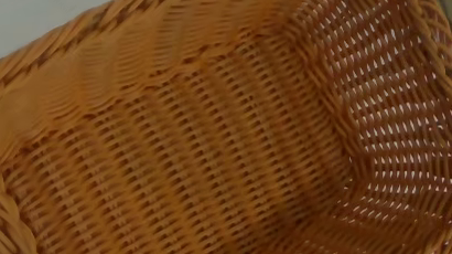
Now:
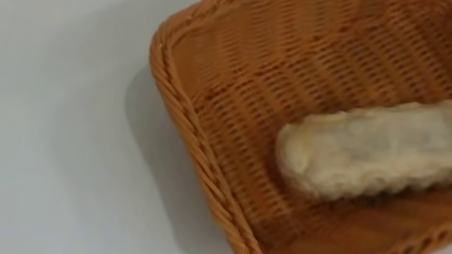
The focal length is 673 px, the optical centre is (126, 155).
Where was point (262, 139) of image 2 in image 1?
[94, 207]
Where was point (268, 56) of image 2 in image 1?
[101, 97]
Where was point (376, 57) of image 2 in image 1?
[223, 95]
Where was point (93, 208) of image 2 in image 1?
out of view
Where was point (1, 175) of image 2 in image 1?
out of view
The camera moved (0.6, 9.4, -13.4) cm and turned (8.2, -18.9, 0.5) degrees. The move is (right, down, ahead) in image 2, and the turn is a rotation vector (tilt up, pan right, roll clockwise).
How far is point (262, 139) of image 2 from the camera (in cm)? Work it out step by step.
Same point in image 1: (94, 207)
Lens distortion: small
Corrected for the turn = (94, 207) rotated by (-8.2, 18.9, -0.5) degrees = (324, 310)
Shift in y = 310 - 139 = 171 px
Pixels from centre = 310 - 155 = 155 px
Depth = (focal length * move down - pixels from centre * move ahead) / shift = (673 * 9.4 - 155 * (-13.4)) / 171 = (6326.2 - (-2077)) / 171 = 8403.2 / 171 = 49.1 cm
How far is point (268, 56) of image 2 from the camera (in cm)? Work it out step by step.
Same point in image 1: (101, 97)
Lens distortion: small
Corrected for the turn = (101, 97) rotated by (-8.2, 18.9, -0.5) degrees = (329, 193)
Shift in y = 193 - 56 = 137 px
Pixels from centre = 193 - 155 = 38 px
Depth = (focal length * move down - pixels from centre * move ahead) / shift = (673 * 9.4 - 38 * (-13.4)) / 137 = (6326.2 - (-509.2)) / 137 = 6835.4 / 137 = 49.9 cm
